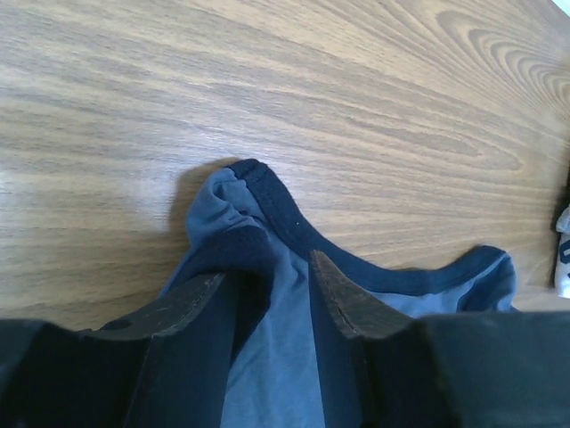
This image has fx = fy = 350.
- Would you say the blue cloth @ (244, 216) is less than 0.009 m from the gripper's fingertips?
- No
